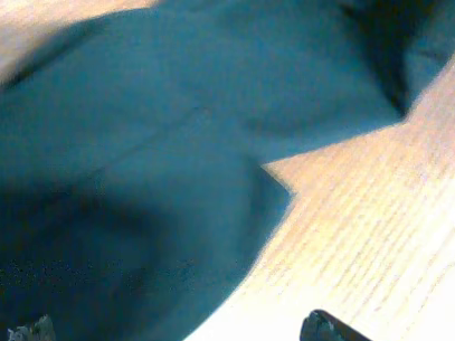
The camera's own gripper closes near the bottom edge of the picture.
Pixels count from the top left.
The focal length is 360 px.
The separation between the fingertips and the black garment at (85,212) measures 9.7 cm.
